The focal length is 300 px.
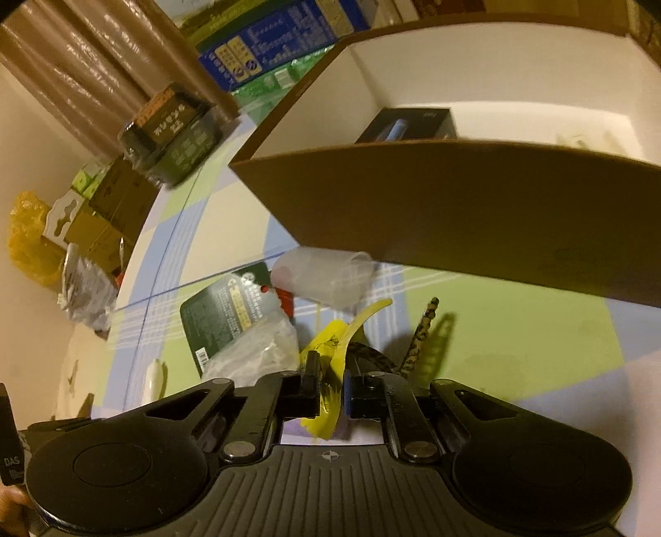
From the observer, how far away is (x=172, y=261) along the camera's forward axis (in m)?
0.414

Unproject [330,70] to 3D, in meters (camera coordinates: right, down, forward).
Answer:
(0.001, -0.234, 0.277)

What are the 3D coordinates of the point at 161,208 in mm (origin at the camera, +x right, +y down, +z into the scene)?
(-336, -154, 540)

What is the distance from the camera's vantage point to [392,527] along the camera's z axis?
3.6cm

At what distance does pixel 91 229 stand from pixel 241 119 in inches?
32.39

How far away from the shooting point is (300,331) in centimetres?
25.8

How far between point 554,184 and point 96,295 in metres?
1.296

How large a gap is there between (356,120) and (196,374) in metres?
0.330

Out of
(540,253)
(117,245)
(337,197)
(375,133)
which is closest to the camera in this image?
(540,253)

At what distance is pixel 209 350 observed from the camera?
0.275 m

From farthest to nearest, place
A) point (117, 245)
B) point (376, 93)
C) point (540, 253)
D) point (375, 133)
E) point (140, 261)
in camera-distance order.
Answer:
point (117, 245)
point (140, 261)
point (376, 93)
point (375, 133)
point (540, 253)

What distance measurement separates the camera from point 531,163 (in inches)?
4.15

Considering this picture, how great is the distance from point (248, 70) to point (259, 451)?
0.536 m

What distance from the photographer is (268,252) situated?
12.74 inches

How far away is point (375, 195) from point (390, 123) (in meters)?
0.141

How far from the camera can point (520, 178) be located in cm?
11.6

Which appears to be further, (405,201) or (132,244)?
(132,244)

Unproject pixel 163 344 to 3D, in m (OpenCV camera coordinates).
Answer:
(-0.202, 0.072, 0.334)

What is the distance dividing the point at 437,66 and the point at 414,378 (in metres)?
0.334

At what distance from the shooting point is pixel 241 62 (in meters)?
0.393

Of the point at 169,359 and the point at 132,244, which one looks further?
the point at 132,244

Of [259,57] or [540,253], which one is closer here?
[540,253]

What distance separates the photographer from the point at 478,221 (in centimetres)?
15.8
